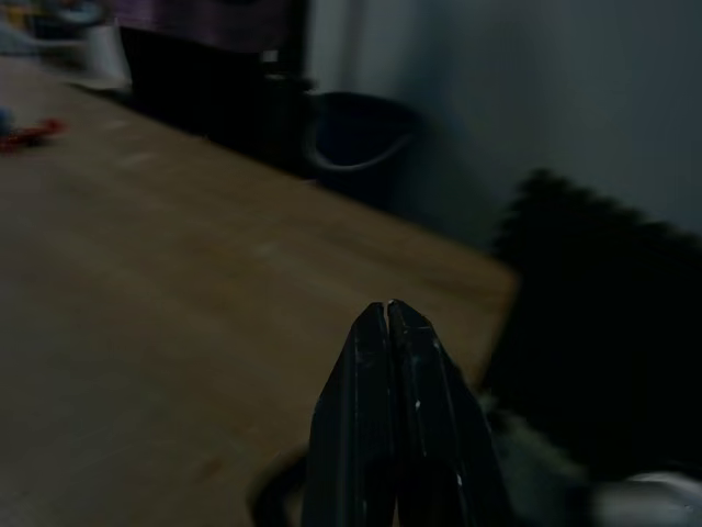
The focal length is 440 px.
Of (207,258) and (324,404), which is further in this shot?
(207,258)

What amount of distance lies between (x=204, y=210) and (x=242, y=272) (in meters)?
0.100

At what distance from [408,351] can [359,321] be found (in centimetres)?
2.0

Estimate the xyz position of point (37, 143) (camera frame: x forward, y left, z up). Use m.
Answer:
(0.465, 0.336, 0.126)

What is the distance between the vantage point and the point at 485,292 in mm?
369

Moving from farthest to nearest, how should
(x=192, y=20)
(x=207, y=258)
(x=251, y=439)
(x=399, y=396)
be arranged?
1. (x=192, y=20)
2. (x=207, y=258)
3. (x=251, y=439)
4. (x=399, y=396)

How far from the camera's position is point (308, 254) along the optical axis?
14.73 inches

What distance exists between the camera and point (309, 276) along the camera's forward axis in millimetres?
350

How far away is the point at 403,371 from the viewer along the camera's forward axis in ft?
0.250

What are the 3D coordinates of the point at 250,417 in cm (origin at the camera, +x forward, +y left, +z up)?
(23.9, 5.5, -8.5)

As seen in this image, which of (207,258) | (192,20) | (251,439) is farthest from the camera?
(192,20)

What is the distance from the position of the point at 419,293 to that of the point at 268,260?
125mm

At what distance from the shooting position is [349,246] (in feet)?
1.288

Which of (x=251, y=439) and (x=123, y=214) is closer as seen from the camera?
(x=251, y=439)

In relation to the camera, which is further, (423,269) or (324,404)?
(423,269)

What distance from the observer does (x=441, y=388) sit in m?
0.072

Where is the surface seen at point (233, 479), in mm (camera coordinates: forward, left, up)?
(209, 57, -104)

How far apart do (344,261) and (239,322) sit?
11.1 cm

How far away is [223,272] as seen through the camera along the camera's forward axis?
0.337 meters

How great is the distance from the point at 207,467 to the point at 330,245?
8.56 inches

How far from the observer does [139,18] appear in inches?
33.46

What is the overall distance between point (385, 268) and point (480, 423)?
1.004ft

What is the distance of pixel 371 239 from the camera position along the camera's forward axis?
40.6cm
